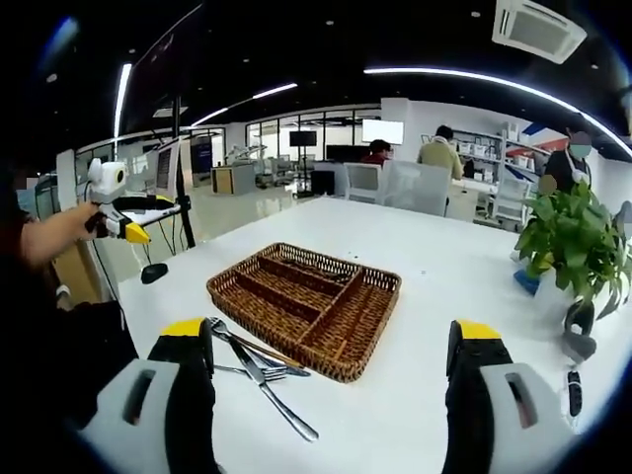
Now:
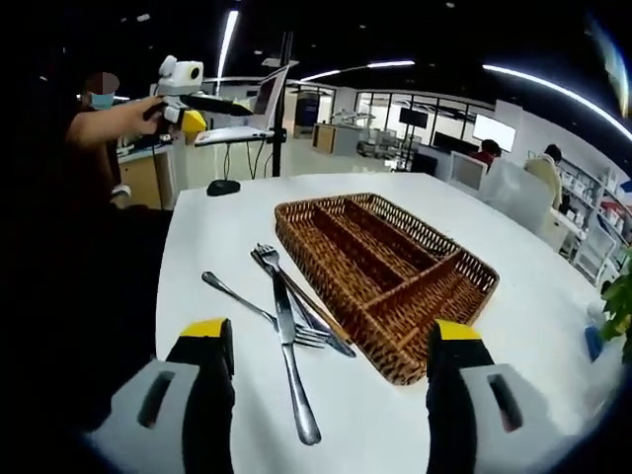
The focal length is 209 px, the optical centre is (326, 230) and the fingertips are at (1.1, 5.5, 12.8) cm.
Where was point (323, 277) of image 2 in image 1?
[263, 330]
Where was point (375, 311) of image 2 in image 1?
[309, 340]
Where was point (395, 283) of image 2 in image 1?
[315, 316]
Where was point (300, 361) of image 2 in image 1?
[276, 391]
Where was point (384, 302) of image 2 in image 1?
[313, 332]
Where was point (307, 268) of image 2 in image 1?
[249, 326]
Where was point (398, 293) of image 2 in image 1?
[320, 322]
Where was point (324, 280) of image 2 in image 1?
[265, 332]
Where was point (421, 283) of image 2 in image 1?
[336, 307]
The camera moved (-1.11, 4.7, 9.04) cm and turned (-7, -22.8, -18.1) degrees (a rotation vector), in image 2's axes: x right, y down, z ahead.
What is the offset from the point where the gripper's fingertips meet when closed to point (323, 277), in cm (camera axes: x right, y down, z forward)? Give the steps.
Match in image 1: (263, 330)
Lens distortion: too large to triangulate
Depth by eye ≈ 25.2 cm
Right of the camera ≈ -0.4 cm
Down from the camera ≈ 5.9 cm
From the fingertips = (right, down, depth) - fingertips = (-0.4, 5.9, 25.2) - (1.1, 5.5, 12.8) = (-1.5, 0.4, 12.4) cm
Would the fingertips close on that exact spot? no
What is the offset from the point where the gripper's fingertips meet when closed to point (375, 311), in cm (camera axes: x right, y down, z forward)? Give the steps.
Match in image 1: (309, 340)
Lens distortion: too large to triangulate
Depth by eye ≈ 22.7 cm
Right of the camera ≈ 5.7 cm
Down from the camera ≈ 9.6 cm
From the fingertips = (right, down, depth) - fingertips = (5.7, 9.6, 22.7) - (1.1, 5.5, 12.8) = (4.6, 4.1, 9.9) cm
Would the fingertips close on that exact spot? no
